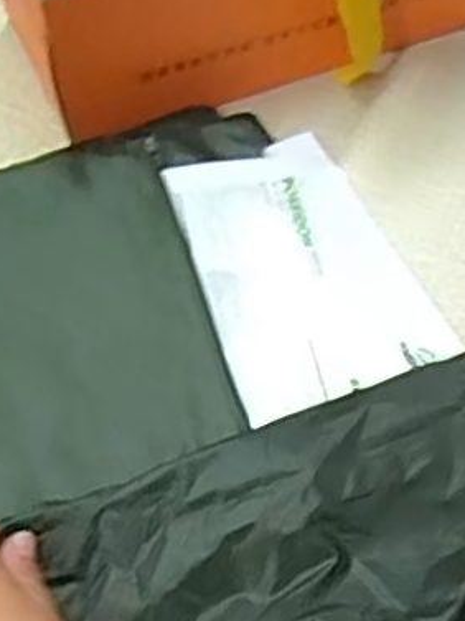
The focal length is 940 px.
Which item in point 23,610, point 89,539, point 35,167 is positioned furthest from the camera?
point 35,167

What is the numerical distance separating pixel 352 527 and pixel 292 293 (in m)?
0.155

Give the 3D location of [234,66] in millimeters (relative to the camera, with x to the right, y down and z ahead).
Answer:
(2, -155, 615)

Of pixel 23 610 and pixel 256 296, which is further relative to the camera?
pixel 256 296

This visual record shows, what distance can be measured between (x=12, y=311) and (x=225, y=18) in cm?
21.8

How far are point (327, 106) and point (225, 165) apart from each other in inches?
3.82

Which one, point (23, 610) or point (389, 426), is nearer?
point (23, 610)

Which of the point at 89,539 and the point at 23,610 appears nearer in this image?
the point at 23,610

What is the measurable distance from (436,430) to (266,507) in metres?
0.093

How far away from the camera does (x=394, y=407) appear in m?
0.458

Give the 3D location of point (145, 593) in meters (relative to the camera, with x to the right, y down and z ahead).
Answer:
(-0.038, 0.126, 0.413)

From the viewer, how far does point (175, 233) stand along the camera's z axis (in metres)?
0.550

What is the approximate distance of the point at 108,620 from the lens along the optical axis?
0.407 m

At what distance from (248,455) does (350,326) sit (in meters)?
0.115

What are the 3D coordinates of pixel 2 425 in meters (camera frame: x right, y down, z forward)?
(-0.119, 0.060, 0.493)

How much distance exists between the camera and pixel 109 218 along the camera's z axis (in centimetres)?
55.8

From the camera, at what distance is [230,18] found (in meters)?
0.584

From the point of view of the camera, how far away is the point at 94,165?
58.4 cm

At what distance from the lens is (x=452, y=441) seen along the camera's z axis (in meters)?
0.447

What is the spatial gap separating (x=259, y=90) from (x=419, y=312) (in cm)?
20.1

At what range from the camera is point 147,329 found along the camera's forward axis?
520 millimetres

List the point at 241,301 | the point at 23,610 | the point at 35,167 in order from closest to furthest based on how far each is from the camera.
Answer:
the point at 23,610 → the point at 241,301 → the point at 35,167

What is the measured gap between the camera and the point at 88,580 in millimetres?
417
